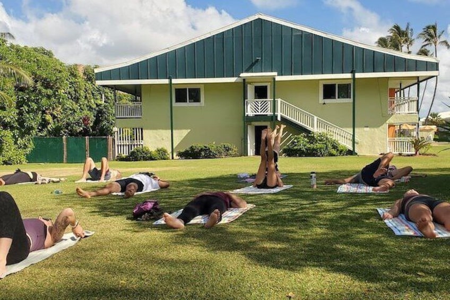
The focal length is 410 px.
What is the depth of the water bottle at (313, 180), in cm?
920.3
